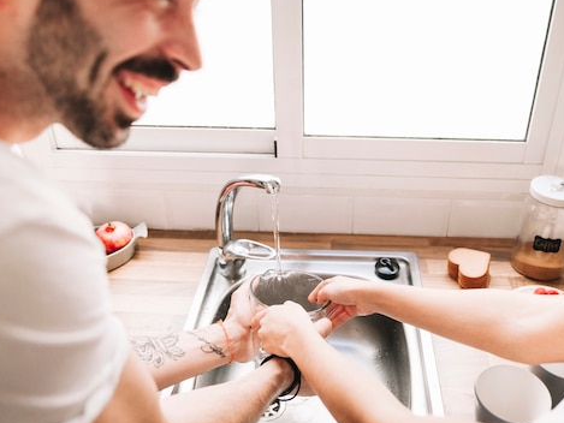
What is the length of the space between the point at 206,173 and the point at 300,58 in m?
0.38

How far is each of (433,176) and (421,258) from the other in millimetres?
211

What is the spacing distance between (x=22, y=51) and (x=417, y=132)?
94 centimetres

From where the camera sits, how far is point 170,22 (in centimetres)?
51

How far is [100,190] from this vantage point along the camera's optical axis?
1.30 metres

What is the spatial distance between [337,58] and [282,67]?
135mm

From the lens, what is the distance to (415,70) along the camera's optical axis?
43.6 inches

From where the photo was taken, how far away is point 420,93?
1.14 m

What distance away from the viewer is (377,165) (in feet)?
3.87

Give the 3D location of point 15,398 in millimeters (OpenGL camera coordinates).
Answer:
(-235, -165, -447)

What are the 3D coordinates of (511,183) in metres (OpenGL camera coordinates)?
(0.58, 0.07, -1.16)

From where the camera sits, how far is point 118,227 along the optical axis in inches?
48.0

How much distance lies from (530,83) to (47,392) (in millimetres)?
1125

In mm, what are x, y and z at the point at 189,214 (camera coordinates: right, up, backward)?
(-247, -7, -1307)

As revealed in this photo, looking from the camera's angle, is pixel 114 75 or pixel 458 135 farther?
pixel 458 135

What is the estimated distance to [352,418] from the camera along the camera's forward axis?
67 cm

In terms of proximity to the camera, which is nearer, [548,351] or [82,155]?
[548,351]

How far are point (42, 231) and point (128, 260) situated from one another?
80 cm

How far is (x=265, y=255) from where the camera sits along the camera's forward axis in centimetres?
111

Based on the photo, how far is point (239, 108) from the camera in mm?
1214

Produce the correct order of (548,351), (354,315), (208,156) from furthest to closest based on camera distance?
(208,156) > (354,315) > (548,351)

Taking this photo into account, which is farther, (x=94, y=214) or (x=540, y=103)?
(x=94, y=214)

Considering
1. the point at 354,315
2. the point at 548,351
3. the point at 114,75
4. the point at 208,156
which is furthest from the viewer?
the point at 208,156
